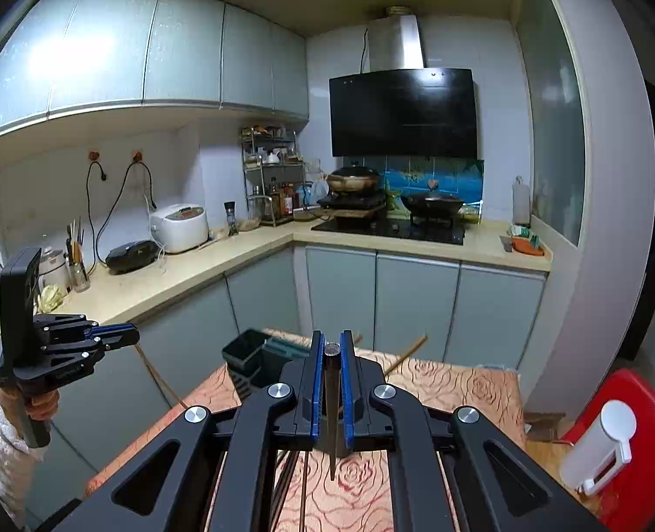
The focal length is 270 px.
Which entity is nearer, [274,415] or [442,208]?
[274,415]

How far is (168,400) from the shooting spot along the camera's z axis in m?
0.756

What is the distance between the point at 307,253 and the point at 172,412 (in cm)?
99.7

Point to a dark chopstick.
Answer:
(332, 418)

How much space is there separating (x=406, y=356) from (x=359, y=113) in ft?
4.793

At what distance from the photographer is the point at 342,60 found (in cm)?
137.1

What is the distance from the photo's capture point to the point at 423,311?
1117 mm

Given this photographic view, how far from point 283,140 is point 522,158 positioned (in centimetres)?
144.2

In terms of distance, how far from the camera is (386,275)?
1152 mm

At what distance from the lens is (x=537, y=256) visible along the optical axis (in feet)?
2.748

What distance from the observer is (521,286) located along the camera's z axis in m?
0.858

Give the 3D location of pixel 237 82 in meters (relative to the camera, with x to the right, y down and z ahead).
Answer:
(-0.457, -0.929, 1.058)

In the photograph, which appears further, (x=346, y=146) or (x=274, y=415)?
(x=346, y=146)

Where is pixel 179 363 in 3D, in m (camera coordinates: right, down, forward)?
(-0.534, 0.344, 0.806)

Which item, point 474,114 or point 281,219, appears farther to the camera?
point 281,219

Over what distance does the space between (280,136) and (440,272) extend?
1.241m

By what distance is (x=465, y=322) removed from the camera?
102.9cm

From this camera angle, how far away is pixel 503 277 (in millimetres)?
890
